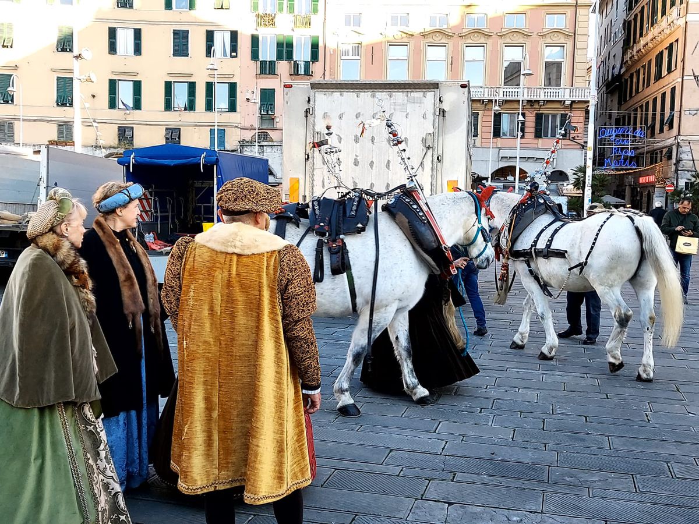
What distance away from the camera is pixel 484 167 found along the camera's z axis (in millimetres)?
39812

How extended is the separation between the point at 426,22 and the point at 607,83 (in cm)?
1859

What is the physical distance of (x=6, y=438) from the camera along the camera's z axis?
106 inches

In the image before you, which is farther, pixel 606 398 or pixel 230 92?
pixel 230 92

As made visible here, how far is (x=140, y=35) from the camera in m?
37.9

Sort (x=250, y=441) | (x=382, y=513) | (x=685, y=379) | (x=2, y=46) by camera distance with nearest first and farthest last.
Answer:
(x=250, y=441)
(x=382, y=513)
(x=685, y=379)
(x=2, y=46)

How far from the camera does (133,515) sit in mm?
3428

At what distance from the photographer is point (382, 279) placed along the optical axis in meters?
5.07

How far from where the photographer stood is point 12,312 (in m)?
2.72

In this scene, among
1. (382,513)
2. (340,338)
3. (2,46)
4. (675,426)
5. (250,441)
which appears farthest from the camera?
(2,46)

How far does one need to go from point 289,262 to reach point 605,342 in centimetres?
647

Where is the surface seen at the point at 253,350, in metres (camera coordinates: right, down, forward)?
(-0.38, 0.35, 2.70)

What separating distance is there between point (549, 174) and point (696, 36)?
30565mm

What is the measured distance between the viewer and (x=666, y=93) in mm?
37812

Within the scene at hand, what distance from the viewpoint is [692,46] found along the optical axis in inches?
1375

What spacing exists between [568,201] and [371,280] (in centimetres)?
3108

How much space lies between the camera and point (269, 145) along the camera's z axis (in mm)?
36812

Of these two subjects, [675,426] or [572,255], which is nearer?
[675,426]

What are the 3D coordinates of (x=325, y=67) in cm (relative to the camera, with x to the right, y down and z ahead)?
(-136, -1118, 3903)

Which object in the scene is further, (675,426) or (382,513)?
(675,426)

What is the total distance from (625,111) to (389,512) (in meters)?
47.5

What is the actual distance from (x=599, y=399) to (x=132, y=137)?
3646cm

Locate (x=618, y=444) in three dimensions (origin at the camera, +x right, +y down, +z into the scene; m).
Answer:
(1.82, 1.23, 4.58)
